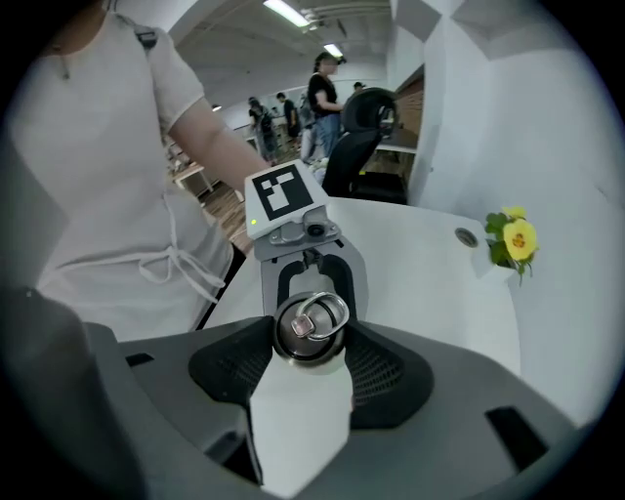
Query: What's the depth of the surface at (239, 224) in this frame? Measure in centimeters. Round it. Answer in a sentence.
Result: The surface at (239, 224) has a depth from the camera of 168 centimeters.
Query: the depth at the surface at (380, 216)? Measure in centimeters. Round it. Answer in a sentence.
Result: Relative to the camera, the surface at (380, 216) sits at a depth of 34 centimeters.
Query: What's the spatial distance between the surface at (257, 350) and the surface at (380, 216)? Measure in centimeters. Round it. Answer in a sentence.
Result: Taking depth into account, the surface at (257, 350) and the surface at (380, 216) are 36 centimeters apart.
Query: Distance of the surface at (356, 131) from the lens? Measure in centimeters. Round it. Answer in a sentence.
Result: Looking through the camera, the surface at (356, 131) is about 37 centimeters away.
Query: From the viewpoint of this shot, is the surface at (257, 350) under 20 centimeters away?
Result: yep
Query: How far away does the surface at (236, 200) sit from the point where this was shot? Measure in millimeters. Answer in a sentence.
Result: Looking through the camera, the surface at (236, 200) is about 2085 millimeters away.
